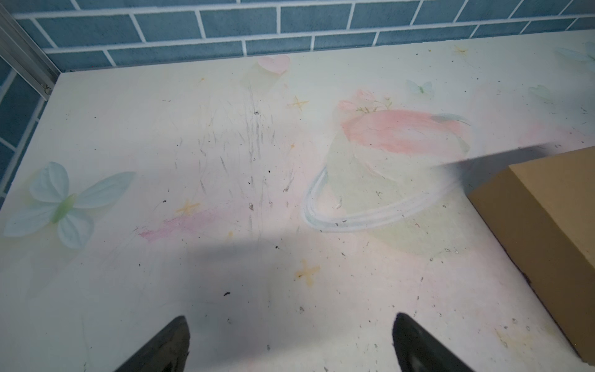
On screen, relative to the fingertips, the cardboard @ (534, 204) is higher.
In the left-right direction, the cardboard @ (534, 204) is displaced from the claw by 21.0 centimeters to the right.
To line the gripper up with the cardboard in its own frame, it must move 0.4 centimeters up.
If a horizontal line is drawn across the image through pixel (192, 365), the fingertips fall above it.
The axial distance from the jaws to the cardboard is 9.6 centimeters.
